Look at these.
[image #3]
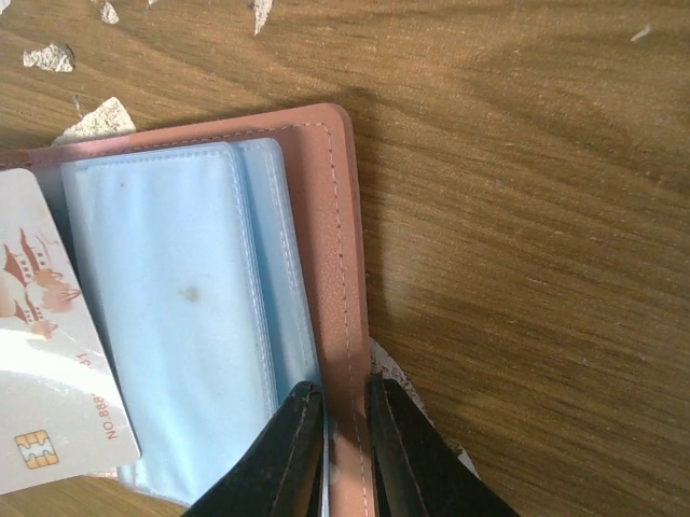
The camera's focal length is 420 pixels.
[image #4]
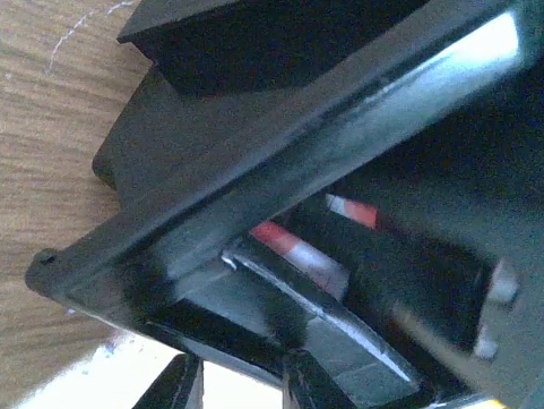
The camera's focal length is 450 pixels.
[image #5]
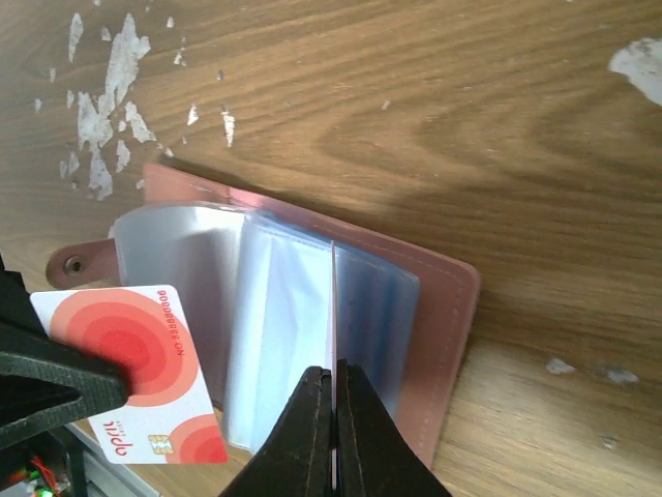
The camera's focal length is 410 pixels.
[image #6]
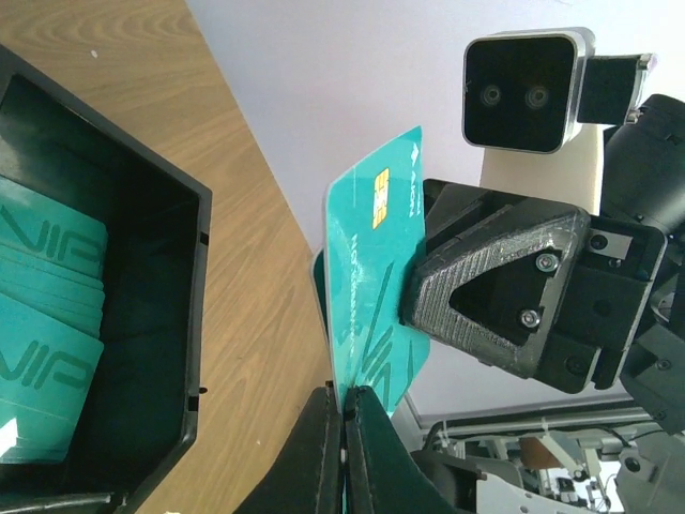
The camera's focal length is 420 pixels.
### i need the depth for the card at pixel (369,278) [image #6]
~9.9 centimeters.

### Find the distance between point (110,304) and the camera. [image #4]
~6.8 centimeters.

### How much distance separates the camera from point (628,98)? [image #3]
~6.9 centimeters.

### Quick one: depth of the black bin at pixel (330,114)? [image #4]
~5.1 centimeters.

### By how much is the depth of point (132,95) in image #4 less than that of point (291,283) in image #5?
4.0 centimeters.

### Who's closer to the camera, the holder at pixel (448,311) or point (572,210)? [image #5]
Point (572,210).

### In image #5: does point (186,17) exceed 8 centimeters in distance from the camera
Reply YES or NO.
YES.

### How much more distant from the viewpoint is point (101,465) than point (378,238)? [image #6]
~10.5 centimeters.

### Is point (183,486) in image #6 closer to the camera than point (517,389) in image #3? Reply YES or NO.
NO.

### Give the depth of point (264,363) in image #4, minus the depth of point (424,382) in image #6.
-60.7 centimeters.

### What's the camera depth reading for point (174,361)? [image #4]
~8.4 centimeters.

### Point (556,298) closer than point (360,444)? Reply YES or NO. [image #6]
NO.

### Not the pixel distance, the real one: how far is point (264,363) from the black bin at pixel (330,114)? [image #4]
~5.9 centimeters.

